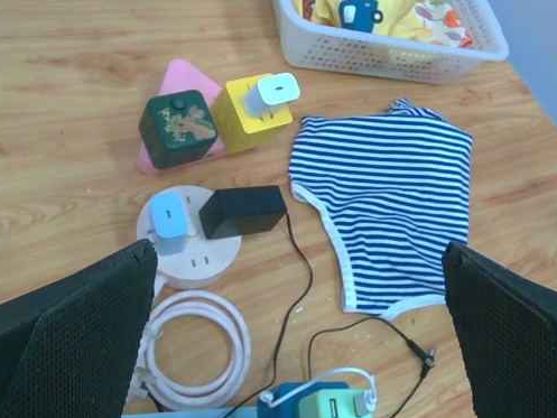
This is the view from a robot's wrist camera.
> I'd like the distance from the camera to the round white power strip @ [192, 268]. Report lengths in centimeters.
It's 44.8 centimeters away.
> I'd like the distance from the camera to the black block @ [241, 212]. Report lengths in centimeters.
It's 44.0 centimeters away.
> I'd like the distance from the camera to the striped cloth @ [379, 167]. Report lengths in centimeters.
It's 60.2 centimeters away.
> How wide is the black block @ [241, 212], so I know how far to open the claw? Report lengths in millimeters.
About 45 millimeters across.
